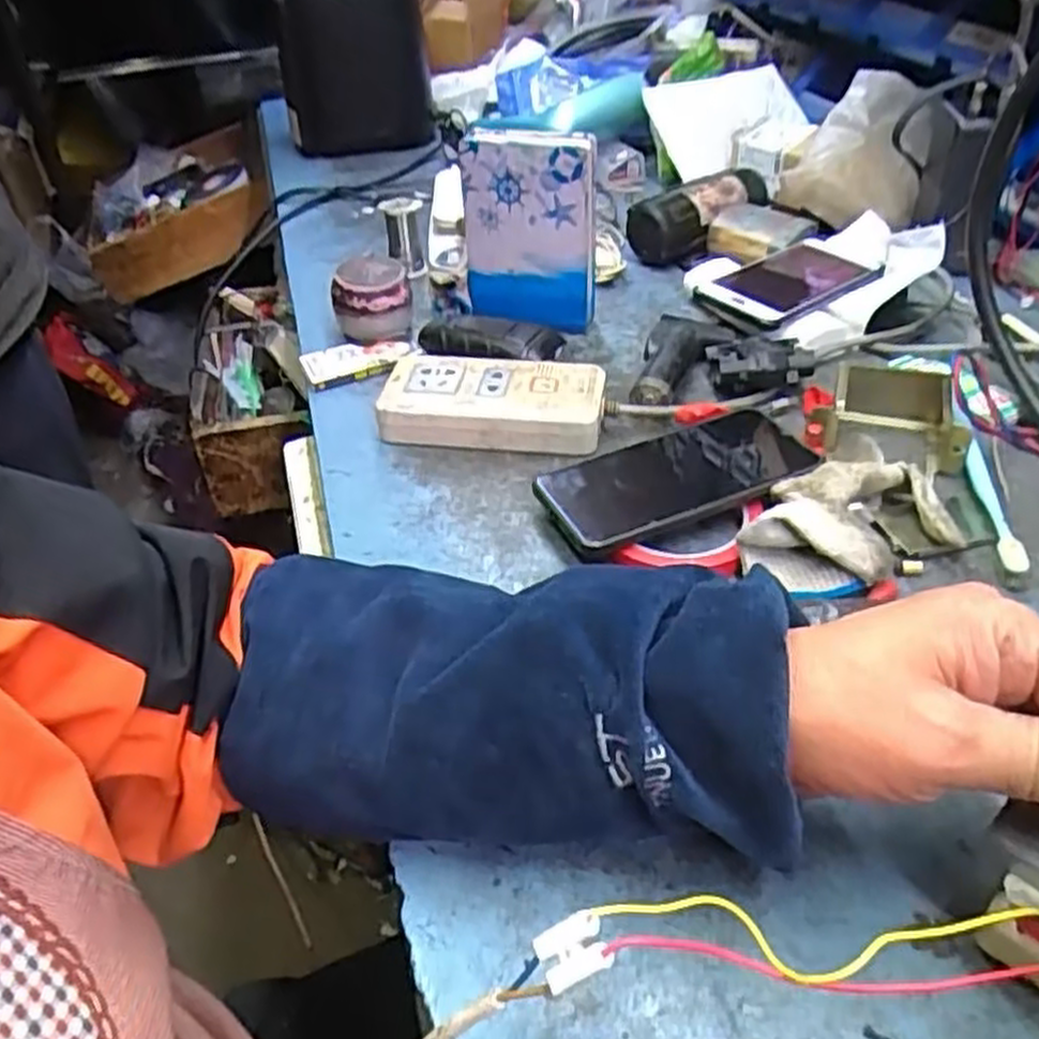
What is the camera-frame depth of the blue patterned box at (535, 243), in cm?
63.9
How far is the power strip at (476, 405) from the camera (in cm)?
58.4
